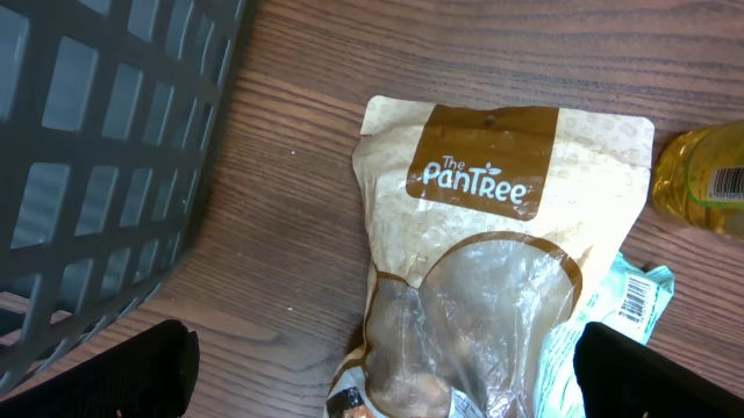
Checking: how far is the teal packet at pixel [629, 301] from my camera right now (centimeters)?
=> 21.6 cm
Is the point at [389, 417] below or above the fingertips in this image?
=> Below
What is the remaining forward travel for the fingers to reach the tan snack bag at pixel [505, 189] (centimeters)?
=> 10.9 cm
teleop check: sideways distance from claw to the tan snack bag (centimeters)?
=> Right by 6.8 cm
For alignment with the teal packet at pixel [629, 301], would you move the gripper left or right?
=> Right
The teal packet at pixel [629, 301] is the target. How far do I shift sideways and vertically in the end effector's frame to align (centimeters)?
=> Right by 14.8 cm and down by 7.0 cm
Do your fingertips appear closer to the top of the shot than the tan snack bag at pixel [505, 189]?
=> No
